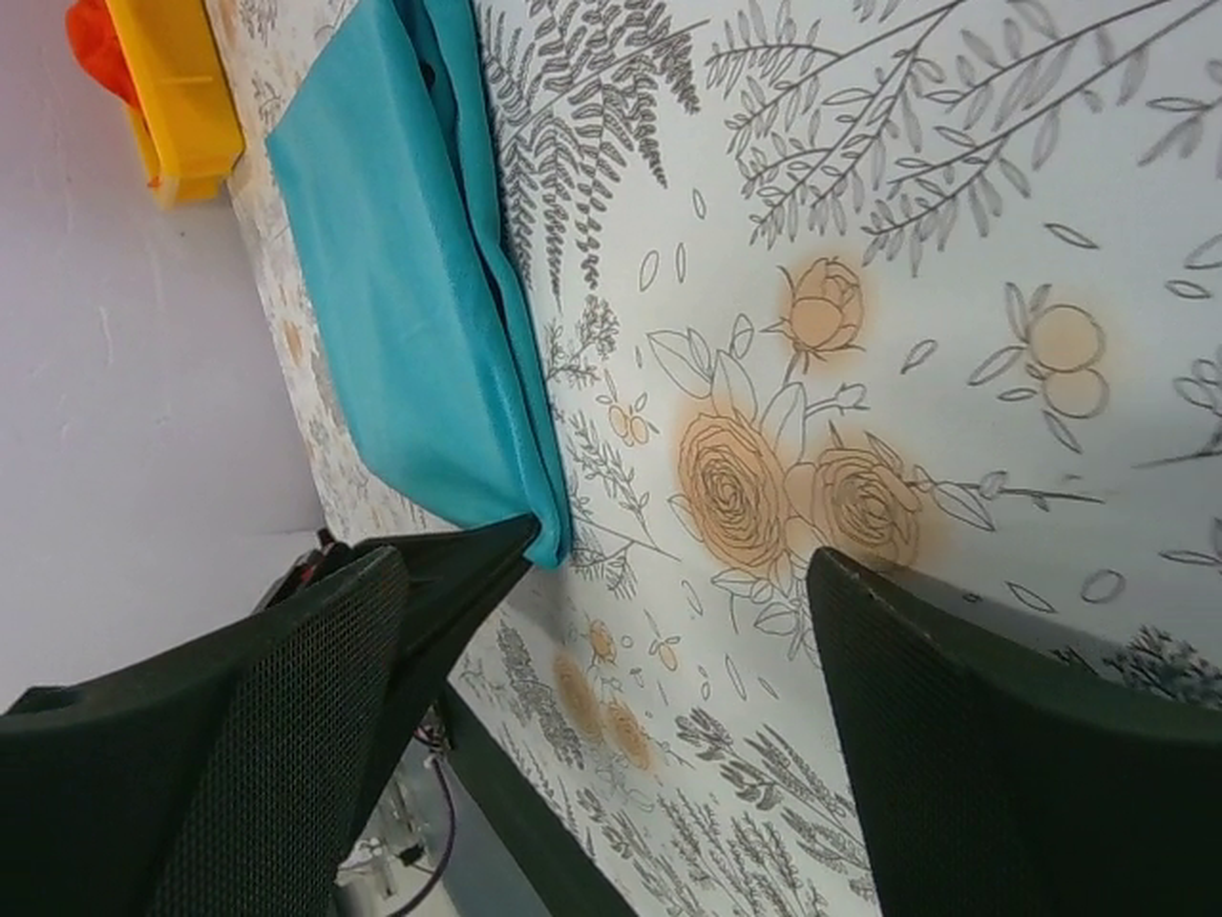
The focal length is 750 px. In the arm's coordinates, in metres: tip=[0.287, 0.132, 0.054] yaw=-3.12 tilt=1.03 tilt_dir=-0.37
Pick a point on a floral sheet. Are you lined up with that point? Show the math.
Floral sheet: at (871, 262)
Going straight down, the gripper lands at: (770, 497)
Offset right in the picture ≈ 0.017 m
Offset up in the picture ≈ 0.058 m
Picture right, in the arm's axes = (cos(yaw), sin(yaw)) = (cos(-3.12), sin(-3.12)) = (-1.000, -0.022)
Picture up, in the arm's axes = (-sin(yaw), cos(yaw)) = (0.022, -1.000)
Move = offset right × picture right + offset up × picture up = 0.017 × (-1.000, -0.022) + 0.058 × (0.022, -1.000) = (-0.016, -0.058) m
Goal = tip + move = (0.287, 0.132) + (-0.016, -0.058) = (0.271, 0.074) m
Distance to move = √((-0.016)² + (-0.058)²) = 0.060 m
Lined up (within 0.02 m)? 0.060 ≥ 0.02, so no
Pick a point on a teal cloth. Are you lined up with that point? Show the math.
Teal cloth: at (379, 151)
Going straight down, the gripper lands at: (770, 497)
Offset right in the picture ≈ -0.182 m
Offset up in the picture ≈ 0.053 m
Picture right, in the arm's axes = (cos(yaw), sin(yaw)) = (cos(-3.12), sin(-3.12)) = (-1.000, -0.022)
Picture up, in the arm's axes = (-sin(yaw), cos(yaw)) = (0.022, -1.000)
Move = offset right × picture right + offset up × picture up = -0.182 × (-1.000, -0.022) + 0.053 × (0.022, -1.000) = (0.183, -0.049) m
Goal = tip + move = (0.287, 0.132) + (0.183, -0.049) = (0.470, 0.083) m
Distance to move = √(0.183² + (-0.049)²) = 0.189 m
Lined up (within 0.02 m)? 0.189 ≥ 0.02, so no
